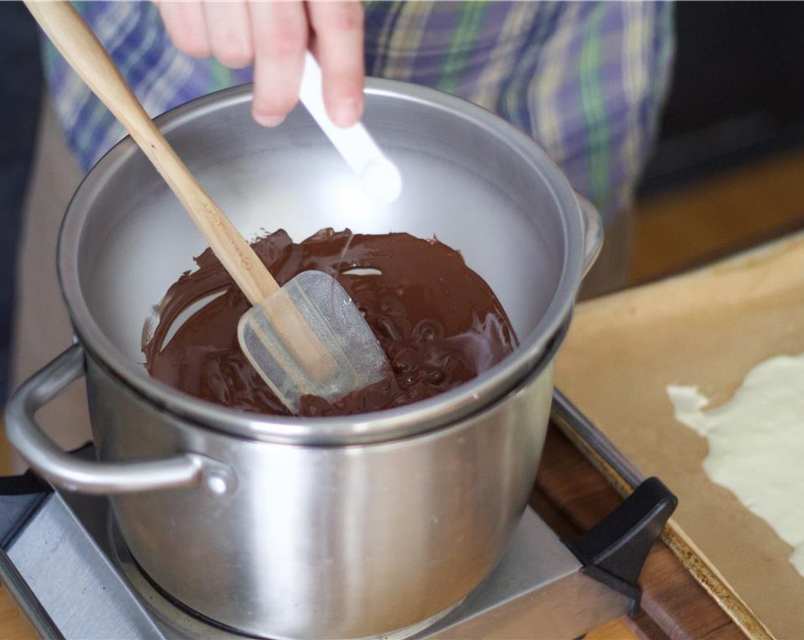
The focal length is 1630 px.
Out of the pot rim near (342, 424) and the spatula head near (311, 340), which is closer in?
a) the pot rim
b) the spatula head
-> a) the pot rim
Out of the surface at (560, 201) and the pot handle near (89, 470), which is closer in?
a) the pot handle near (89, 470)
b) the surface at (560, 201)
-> a) the pot handle near (89, 470)
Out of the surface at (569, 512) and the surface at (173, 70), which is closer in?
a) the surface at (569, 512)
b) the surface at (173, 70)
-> a) the surface at (569, 512)
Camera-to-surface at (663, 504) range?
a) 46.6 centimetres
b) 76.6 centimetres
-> b) 76.6 centimetres
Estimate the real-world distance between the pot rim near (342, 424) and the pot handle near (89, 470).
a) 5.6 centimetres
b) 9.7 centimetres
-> b) 9.7 centimetres
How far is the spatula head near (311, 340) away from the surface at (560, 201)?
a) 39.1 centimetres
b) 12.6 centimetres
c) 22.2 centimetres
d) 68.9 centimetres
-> b) 12.6 centimetres
